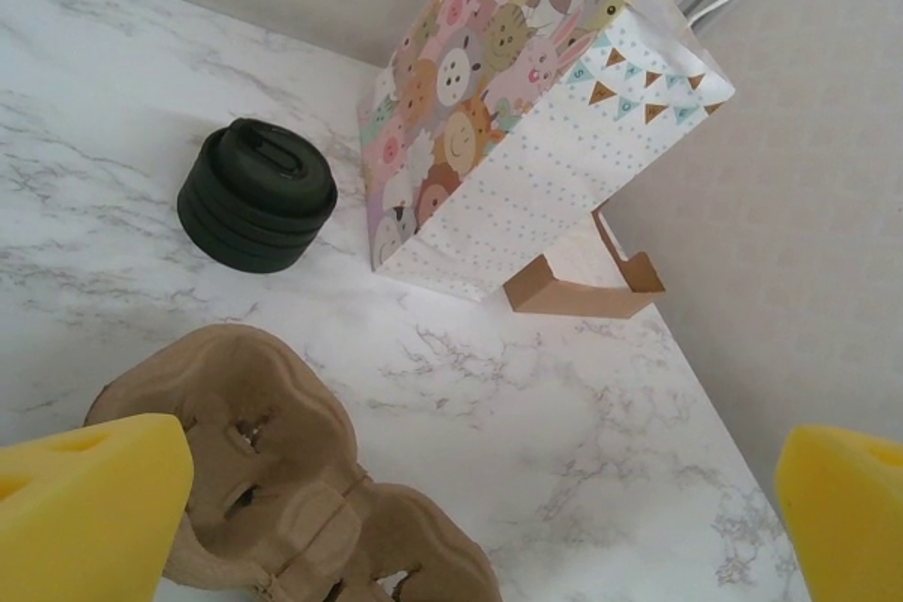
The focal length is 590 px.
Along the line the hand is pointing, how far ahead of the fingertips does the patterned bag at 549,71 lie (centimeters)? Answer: 29.8 cm
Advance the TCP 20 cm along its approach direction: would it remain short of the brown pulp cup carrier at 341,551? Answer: no
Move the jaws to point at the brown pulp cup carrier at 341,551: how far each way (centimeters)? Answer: 6.4 cm left, 16.7 cm down
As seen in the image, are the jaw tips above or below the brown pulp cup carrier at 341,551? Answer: above
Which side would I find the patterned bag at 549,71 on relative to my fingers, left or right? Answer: right
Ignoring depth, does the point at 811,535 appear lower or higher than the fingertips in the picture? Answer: lower
